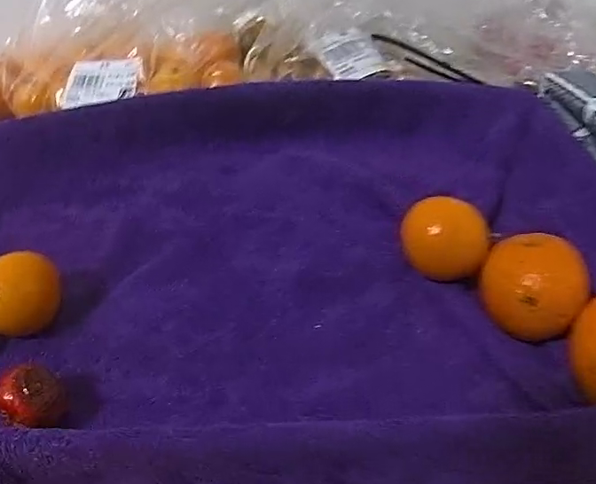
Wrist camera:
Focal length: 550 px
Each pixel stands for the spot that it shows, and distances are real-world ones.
* **dist point column 92, row 238 to point column 556, row 58:** 324 millimeters
* **dist point column 564, row 200 to point column 433, row 192:** 66 millimeters
* **dist point column 233, row 113 to point column 207, row 370:** 150 millimeters
* **point column 556, row 58 distance from viewpoint:** 339 millimeters
* **more remote of point column 564, row 200 and point column 207, row 370:** Point column 564, row 200
